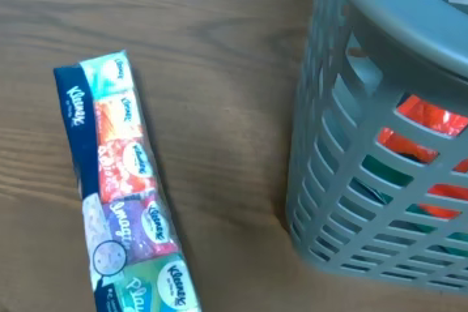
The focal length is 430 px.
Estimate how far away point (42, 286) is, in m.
0.36
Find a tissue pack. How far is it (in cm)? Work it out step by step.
Location: (128, 199)
Endpoints: (83, 211), (162, 189)
Size in the image = sqrt((162 - 83)**2 + (211 - 189)**2) = 82 px
Actual size ~ 6.5 cm
Depth = focal length * actual size / size in the image = 430 * 6.5 / 82 = 34.1 cm
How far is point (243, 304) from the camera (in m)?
0.36
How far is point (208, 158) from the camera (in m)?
0.43
